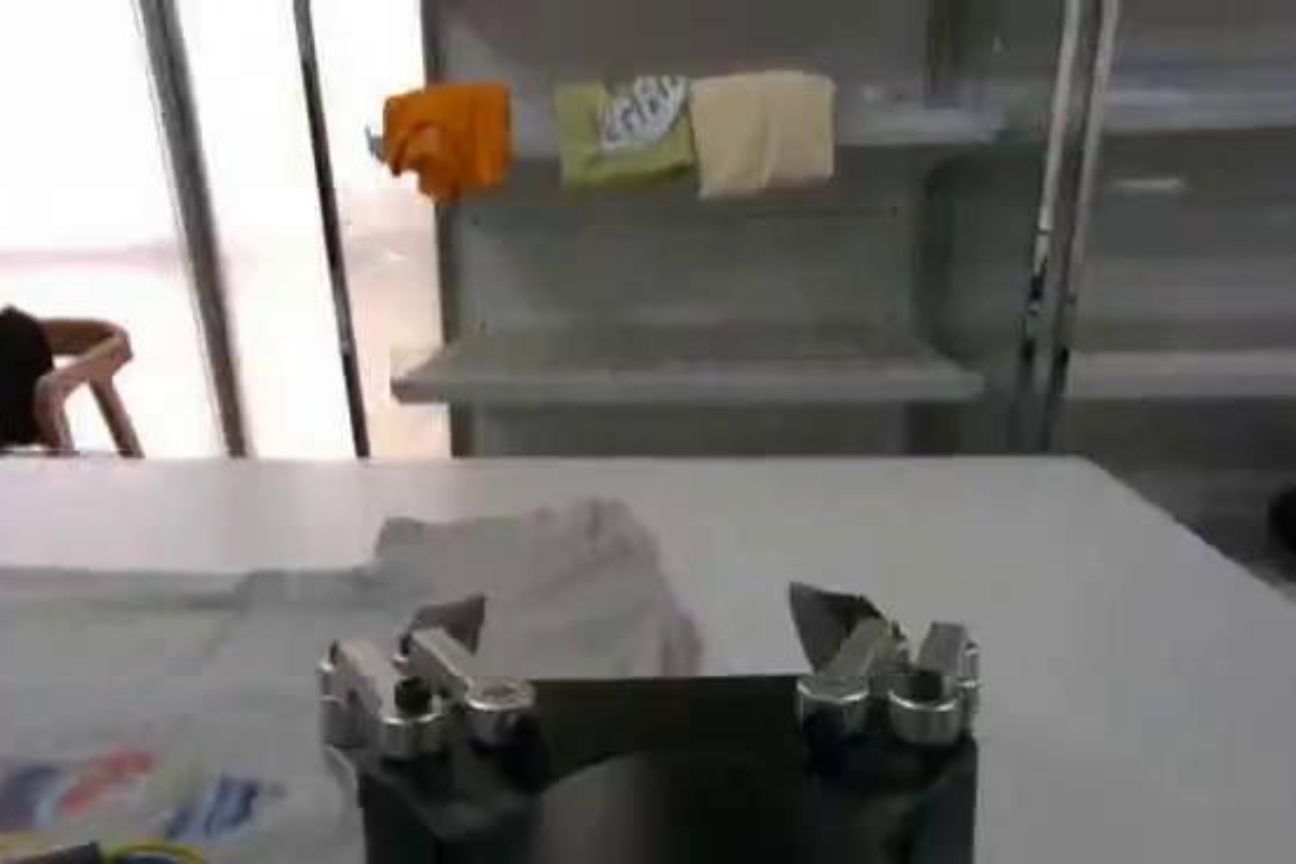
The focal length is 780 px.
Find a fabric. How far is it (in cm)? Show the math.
Pixel: (764, 111)
Edge pixels: (697, 139), (832, 126)
Apparent span = √((832 − 697)² + (139 − 126)²) = 136 px
Actual span ≈ 18.6 cm
Depth = focal length × actual span / apparent span = 780 × 18.6 / 136 = 106.7 cm
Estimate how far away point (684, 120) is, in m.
1.076
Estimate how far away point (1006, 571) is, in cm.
46.5
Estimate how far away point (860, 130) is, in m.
1.070
